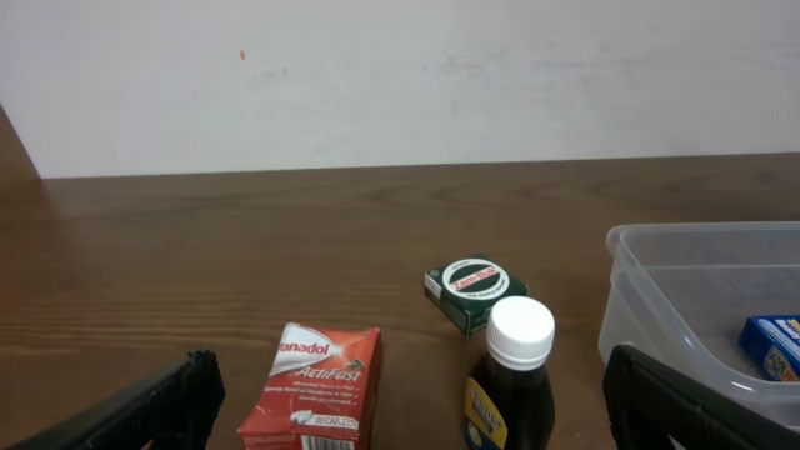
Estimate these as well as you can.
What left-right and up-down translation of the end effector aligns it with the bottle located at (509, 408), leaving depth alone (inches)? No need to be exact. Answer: Jog 2 inches to the right and 4 inches down.
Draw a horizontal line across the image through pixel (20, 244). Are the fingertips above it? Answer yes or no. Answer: No.
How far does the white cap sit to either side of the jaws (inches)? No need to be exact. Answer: Looks like 2 inches to the right.
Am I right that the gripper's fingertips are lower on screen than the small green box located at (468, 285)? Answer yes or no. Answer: Yes.
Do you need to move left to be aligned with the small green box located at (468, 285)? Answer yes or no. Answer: no
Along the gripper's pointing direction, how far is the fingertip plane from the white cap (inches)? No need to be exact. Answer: About 3 inches, forward only.
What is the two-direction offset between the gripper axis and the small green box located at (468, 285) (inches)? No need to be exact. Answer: To line the gripper up with the small green box located at (468, 285) in its own frame, it should move 2 inches to the right and 5 inches down.
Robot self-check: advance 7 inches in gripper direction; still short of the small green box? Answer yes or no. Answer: yes
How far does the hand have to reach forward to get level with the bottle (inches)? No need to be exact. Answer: The bottle is 3 inches ahead.
